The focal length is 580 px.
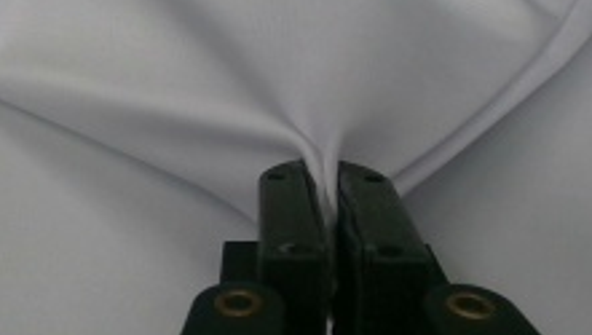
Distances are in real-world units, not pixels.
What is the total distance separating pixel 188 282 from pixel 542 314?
0.080m

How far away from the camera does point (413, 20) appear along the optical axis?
6.65 inches

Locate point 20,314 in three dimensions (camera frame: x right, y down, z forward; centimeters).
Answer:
(-6.4, 3.4, 13.0)

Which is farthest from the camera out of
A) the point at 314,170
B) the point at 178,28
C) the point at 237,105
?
the point at 178,28

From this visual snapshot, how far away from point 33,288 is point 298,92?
8.0 cm

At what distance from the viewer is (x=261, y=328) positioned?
65 mm

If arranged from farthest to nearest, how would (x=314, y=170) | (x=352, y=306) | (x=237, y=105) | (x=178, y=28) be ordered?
(x=178, y=28)
(x=237, y=105)
(x=314, y=170)
(x=352, y=306)

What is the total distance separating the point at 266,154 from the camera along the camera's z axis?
13.4 cm

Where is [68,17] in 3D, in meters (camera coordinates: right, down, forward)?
(-0.066, -0.044, 0.166)

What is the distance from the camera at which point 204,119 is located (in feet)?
0.452

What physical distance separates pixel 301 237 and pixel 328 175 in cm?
4.2

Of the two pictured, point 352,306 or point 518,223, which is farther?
point 518,223

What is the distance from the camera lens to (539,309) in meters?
0.135

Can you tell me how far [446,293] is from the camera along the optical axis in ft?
0.239

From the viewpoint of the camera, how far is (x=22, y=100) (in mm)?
155

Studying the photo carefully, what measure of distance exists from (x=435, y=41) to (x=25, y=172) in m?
0.117

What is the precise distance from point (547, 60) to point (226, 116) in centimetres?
9.3

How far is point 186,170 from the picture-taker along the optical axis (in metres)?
0.136

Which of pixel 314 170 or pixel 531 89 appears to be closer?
pixel 314 170

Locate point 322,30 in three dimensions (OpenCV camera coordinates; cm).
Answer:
(0.7, -3.9, 16.6)

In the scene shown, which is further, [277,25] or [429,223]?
[277,25]

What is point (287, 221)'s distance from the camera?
8.6 centimetres

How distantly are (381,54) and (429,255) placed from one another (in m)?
0.095
